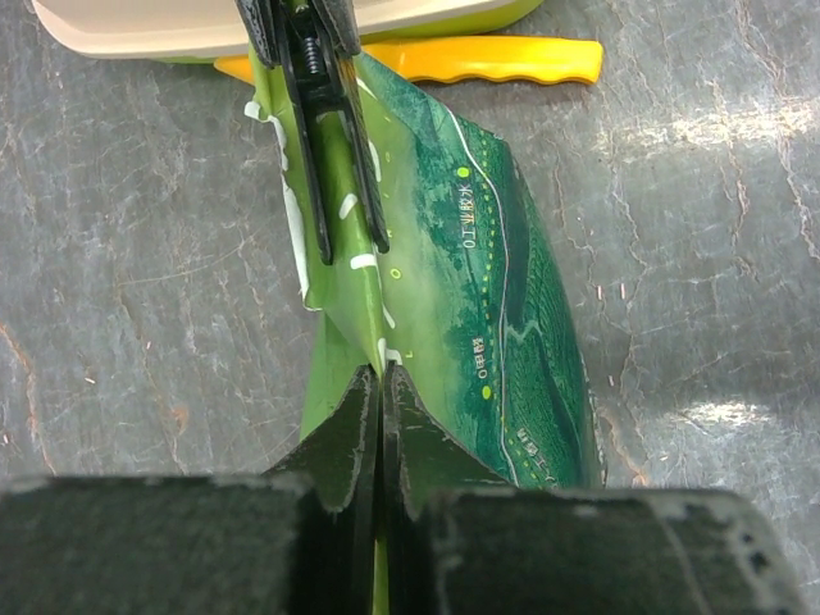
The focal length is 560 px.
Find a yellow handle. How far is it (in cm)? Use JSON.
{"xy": [546, 60], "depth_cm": 30.8}
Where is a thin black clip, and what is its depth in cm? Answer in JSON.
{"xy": [304, 37], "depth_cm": 13.7}
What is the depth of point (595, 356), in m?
0.322
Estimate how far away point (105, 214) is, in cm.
43.5
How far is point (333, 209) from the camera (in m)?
0.150
